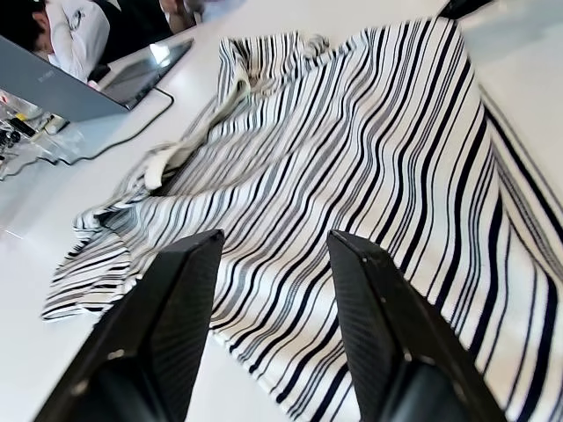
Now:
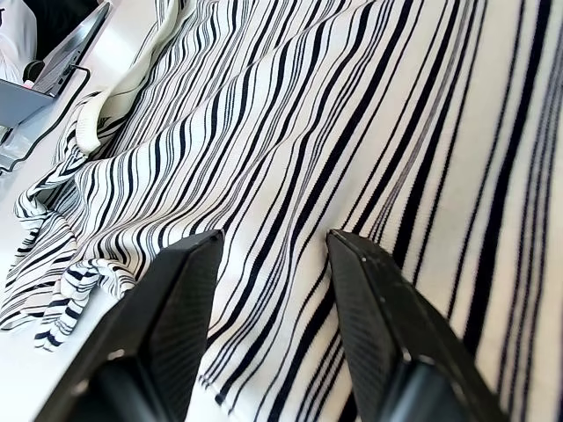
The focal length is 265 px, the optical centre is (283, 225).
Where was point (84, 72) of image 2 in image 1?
[168, 98]
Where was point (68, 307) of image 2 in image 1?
hidden
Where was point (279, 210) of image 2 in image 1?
hidden
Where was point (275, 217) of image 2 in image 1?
hidden
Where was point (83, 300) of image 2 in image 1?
hidden
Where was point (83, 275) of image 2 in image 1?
hidden
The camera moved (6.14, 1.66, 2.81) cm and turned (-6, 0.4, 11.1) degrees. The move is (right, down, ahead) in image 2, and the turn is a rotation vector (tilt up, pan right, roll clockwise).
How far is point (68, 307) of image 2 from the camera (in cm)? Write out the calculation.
Same point in image 1: hidden, so can't triangulate
Estimated depth ≈ 17.2 cm
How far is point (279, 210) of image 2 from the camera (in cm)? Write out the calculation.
Same point in image 1: hidden, so can't triangulate
Estimated depth ≈ 11.7 cm
